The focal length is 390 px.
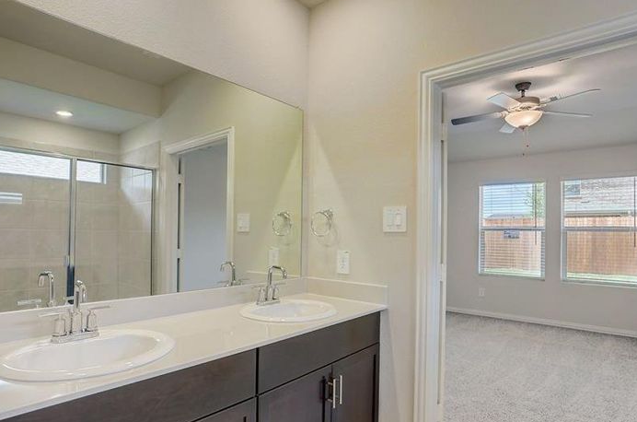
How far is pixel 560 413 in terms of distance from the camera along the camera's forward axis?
2698 mm

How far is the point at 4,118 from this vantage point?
1255mm

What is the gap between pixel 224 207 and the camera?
6.68 ft

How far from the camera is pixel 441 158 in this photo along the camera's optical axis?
6.77 ft

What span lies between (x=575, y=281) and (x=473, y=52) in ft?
14.3

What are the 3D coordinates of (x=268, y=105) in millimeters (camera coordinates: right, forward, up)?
(-291, 2214, 590)

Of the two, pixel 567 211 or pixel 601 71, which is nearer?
pixel 601 71

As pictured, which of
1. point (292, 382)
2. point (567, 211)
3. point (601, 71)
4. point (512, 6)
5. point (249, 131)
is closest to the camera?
point (292, 382)

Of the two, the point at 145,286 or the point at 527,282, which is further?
the point at 527,282

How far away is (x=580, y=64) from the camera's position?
317 cm

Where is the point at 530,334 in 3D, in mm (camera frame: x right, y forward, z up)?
(2469, 4747, -1467)

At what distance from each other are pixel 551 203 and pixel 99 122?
5.41m

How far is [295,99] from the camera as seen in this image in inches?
93.8

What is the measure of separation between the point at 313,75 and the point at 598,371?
3516mm

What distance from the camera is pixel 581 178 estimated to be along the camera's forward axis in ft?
16.7

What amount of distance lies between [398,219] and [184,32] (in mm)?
1347

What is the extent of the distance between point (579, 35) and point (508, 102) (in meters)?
1.85

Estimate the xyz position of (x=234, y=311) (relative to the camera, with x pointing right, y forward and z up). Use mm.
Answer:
(-406, 1806, -483)

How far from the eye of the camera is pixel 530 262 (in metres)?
5.45

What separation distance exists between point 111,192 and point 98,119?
0.96 ft

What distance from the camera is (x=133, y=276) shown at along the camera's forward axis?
156 cm

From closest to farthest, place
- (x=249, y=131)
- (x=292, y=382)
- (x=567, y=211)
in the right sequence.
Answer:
1. (x=292, y=382)
2. (x=249, y=131)
3. (x=567, y=211)

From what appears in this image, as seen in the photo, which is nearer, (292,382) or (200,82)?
(292,382)
